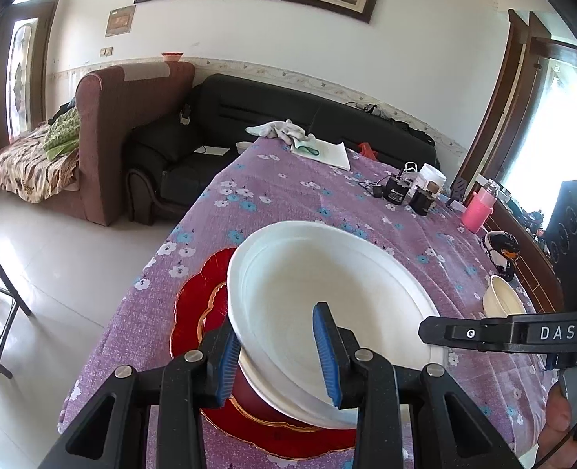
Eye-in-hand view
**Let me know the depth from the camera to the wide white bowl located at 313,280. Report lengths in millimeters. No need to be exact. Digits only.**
167

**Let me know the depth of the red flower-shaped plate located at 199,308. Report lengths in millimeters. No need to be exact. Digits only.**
177

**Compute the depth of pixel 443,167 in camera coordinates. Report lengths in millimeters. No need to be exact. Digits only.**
1779

